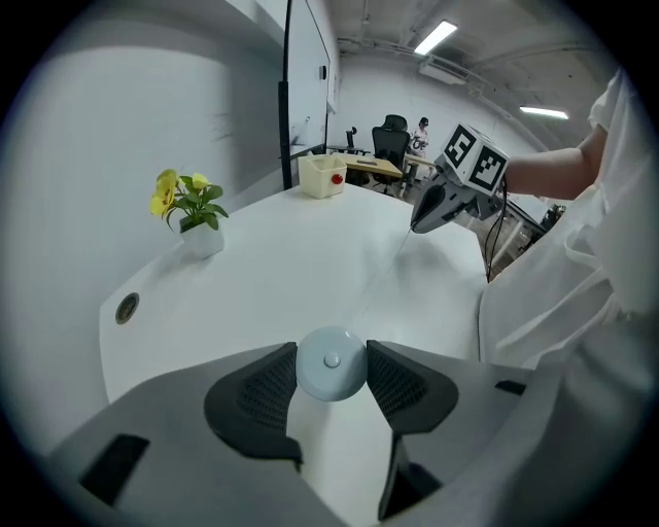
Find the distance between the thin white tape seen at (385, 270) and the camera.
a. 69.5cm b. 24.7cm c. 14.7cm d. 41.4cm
b

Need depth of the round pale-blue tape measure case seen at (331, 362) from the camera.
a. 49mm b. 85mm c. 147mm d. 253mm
b

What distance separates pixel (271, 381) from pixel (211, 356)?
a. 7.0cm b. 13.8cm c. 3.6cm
b

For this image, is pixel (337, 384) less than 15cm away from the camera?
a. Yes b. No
a

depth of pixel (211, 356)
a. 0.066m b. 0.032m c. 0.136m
c

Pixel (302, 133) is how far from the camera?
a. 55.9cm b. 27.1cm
a

